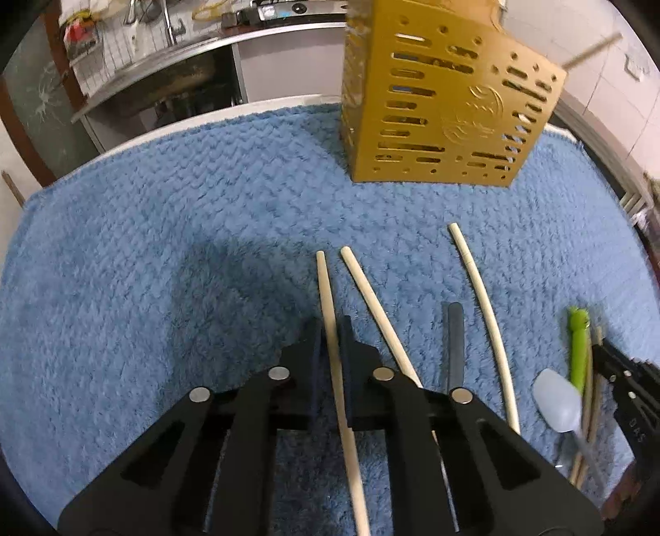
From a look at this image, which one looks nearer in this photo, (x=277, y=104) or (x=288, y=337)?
(x=288, y=337)

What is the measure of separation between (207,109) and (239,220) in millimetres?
1264

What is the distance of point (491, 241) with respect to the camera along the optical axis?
0.510 ft

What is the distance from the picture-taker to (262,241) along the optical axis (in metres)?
0.15

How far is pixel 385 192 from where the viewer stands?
173 mm

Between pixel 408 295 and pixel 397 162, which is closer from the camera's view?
pixel 408 295

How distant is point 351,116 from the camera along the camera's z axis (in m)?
0.15

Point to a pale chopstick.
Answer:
(326,288)

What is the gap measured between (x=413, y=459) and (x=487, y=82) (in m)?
0.18

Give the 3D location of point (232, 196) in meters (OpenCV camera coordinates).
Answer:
(-0.069, -0.047, 0.167)

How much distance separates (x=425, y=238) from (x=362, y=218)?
0.04 m

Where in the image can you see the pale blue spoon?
[555, 406]

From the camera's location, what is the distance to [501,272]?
5.65 inches

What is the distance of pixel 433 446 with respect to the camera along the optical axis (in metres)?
0.05

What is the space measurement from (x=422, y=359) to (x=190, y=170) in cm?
21.8

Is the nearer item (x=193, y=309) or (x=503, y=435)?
(x=503, y=435)

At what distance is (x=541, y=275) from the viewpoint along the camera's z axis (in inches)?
5.63

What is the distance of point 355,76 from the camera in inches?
4.90

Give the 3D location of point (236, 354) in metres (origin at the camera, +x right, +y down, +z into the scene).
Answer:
(-0.047, 0.046, 0.117)
